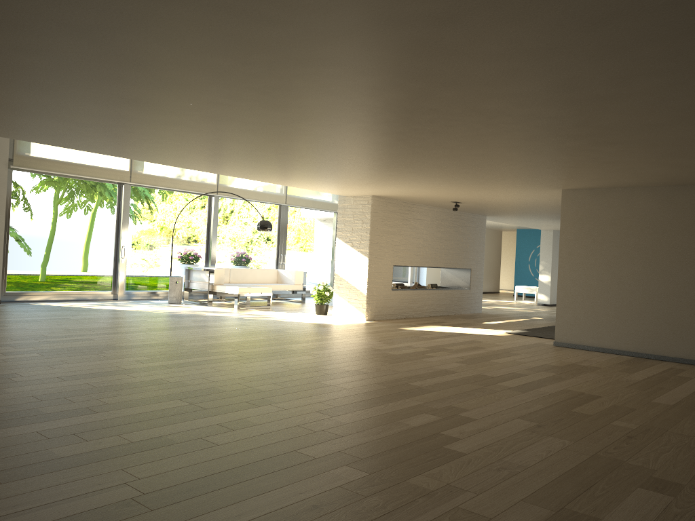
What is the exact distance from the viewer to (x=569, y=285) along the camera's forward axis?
24.3 feet

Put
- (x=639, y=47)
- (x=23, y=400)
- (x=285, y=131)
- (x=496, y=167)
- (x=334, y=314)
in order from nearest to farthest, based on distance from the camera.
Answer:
(x=639, y=47), (x=23, y=400), (x=285, y=131), (x=496, y=167), (x=334, y=314)

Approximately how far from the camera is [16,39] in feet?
9.78

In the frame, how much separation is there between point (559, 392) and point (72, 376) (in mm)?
3651

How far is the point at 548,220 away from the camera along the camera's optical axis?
41.0 feet

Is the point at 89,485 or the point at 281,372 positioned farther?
the point at 281,372

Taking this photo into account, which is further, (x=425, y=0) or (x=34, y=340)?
(x=34, y=340)

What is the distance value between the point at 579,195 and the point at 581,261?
2.67ft

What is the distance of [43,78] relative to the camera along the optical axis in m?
3.66

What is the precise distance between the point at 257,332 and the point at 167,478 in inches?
189

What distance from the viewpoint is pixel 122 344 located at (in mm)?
5860

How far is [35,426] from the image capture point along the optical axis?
3125 millimetres

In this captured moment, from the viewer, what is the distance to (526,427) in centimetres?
361

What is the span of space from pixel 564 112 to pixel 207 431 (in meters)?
2.88

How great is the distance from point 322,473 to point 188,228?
31.7 feet

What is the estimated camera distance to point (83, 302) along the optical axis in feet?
32.9

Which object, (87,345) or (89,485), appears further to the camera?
(87,345)

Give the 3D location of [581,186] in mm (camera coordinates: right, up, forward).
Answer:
(2769, 788, 7128)

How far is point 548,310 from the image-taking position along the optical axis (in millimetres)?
13862

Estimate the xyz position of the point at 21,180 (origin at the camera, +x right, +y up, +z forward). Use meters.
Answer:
(-5.13, 1.13, 9.47)

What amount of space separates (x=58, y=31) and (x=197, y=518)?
226 centimetres

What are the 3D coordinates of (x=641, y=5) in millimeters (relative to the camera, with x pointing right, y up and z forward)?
(1092, 922, 2239)

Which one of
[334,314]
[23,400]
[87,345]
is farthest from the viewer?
[334,314]
